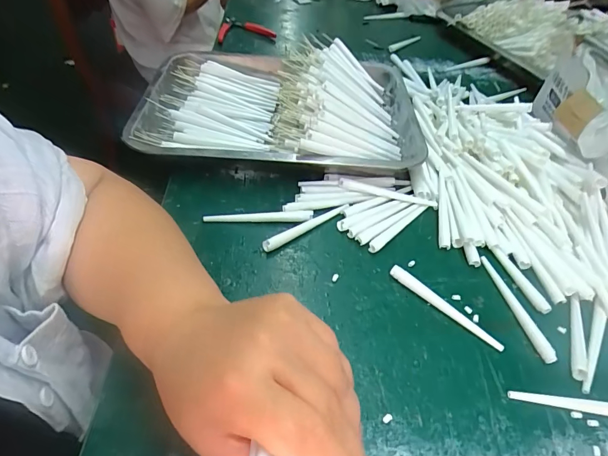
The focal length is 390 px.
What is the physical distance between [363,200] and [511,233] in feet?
0.530

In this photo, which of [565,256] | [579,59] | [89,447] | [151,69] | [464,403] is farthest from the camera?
[151,69]

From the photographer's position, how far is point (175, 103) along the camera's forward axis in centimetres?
50.2

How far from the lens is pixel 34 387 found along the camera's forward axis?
231 mm

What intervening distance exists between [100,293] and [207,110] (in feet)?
0.968

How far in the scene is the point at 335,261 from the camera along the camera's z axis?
14.90 inches

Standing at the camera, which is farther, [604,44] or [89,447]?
[604,44]

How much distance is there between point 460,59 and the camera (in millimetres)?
742

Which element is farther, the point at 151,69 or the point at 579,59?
the point at 151,69

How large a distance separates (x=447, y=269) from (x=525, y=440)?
15.6cm

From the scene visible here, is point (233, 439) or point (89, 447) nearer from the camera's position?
point (233, 439)

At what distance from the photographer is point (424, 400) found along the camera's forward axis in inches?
11.60

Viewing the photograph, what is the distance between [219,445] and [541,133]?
0.514 metres

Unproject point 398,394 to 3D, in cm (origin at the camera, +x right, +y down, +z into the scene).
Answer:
(7.2, 12.7, 29.6)

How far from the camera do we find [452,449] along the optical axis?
0.273 m

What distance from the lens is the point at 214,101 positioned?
0.520 m

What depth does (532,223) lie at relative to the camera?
1.357ft

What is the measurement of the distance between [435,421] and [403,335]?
69mm

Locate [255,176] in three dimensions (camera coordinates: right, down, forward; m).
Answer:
(-0.057, -0.062, 0.458)

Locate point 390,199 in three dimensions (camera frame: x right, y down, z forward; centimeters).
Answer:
(9.9, -3.3, 43.9)

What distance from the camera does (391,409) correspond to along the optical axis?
0.286 m

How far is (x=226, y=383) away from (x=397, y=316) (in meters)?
0.221

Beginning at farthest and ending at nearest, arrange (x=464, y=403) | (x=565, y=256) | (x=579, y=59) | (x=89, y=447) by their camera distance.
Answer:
(x=579, y=59)
(x=565, y=256)
(x=464, y=403)
(x=89, y=447)
